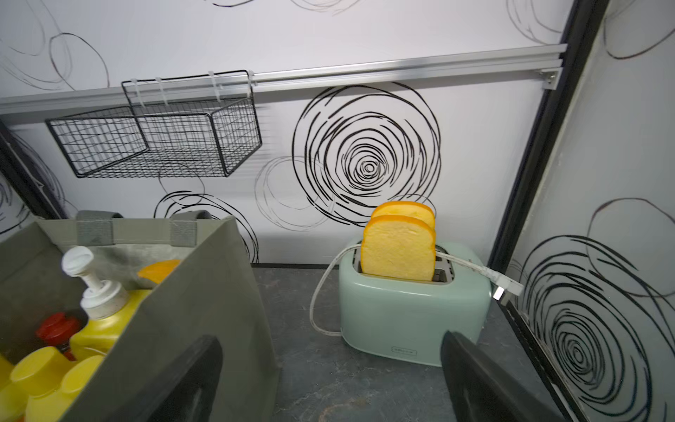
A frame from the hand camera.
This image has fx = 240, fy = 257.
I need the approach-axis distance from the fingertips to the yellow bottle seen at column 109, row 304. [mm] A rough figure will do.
121 mm
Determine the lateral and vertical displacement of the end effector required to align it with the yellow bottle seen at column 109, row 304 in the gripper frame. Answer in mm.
241 mm to the left and 111 mm down
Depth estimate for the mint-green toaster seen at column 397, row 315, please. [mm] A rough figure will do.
352 mm
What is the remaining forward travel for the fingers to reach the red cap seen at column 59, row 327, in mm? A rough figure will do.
125 mm
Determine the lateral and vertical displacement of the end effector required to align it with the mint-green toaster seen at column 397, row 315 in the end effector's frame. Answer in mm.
98 mm to the right and 201 mm down
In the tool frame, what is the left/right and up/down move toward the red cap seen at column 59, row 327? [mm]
319 mm to the left and 151 mm down
